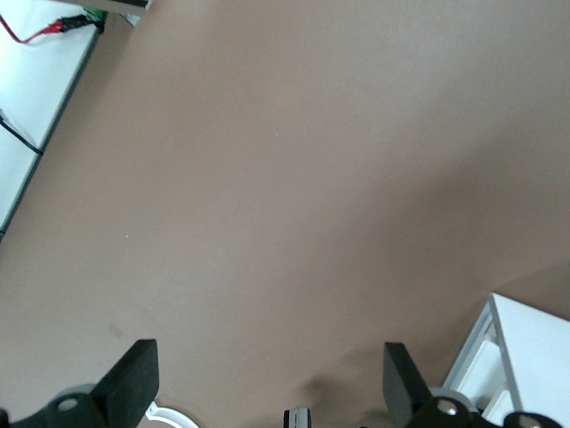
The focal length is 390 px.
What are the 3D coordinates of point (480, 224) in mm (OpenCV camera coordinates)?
(229, 13, 441)

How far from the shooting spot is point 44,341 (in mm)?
823

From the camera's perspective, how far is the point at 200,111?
518mm

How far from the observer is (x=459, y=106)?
40.8 cm

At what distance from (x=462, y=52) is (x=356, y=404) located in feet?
1.682

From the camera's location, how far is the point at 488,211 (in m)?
0.433

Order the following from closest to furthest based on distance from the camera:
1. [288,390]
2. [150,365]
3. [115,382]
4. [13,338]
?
[115,382] < [150,365] < [288,390] < [13,338]

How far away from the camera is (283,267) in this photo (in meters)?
0.555

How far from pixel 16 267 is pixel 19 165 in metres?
0.226

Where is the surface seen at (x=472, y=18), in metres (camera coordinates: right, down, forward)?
(0.189, -0.198, 0.377)

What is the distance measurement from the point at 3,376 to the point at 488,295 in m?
1.064

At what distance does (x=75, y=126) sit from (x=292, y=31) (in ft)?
1.229

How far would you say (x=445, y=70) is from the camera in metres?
0.401

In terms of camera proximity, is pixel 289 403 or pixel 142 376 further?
pixel 289 403

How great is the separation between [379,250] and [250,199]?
0.188 meters

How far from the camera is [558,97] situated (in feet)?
1.226

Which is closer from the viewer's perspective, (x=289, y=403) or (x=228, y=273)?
(x=228, y=273)

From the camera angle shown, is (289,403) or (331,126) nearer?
(331,126)

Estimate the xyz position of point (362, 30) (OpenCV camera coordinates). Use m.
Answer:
(0.086, -0.202, 0.416)

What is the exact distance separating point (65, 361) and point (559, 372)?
2.880 feet

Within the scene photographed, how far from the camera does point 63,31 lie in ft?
1.780

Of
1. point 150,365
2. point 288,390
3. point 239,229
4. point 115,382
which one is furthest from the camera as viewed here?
point 288,390

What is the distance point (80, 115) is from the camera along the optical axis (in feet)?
1.935
